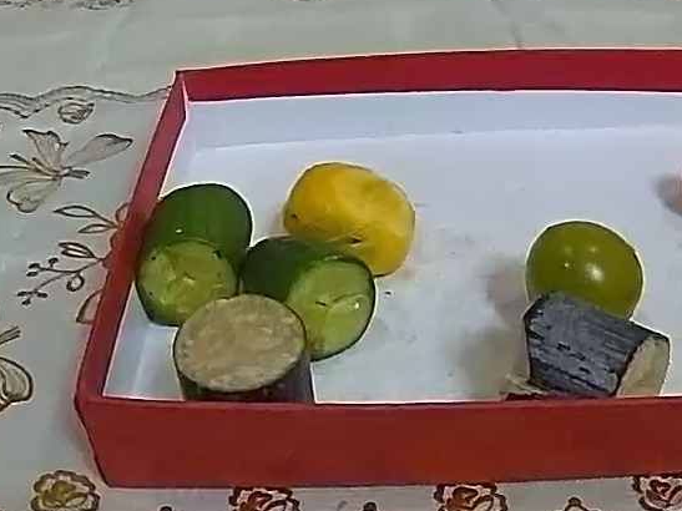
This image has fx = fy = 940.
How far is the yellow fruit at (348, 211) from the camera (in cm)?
29.9
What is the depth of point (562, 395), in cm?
22.0
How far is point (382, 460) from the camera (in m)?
0.225
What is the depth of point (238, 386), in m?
0.220
